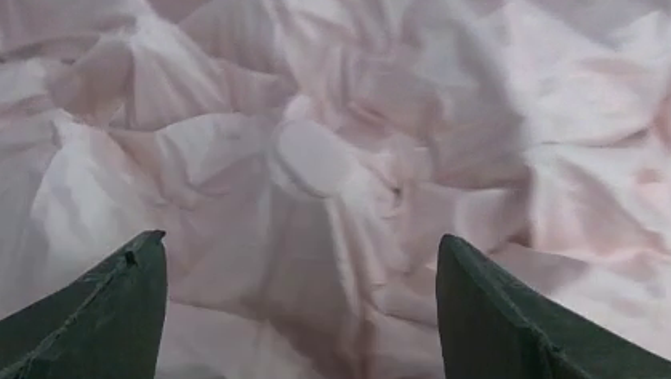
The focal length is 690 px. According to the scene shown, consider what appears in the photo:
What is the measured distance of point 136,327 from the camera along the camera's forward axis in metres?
0.119

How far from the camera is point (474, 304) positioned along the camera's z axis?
0.384 feet

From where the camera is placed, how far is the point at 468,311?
12.2 centimetres

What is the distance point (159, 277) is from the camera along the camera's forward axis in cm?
13.7
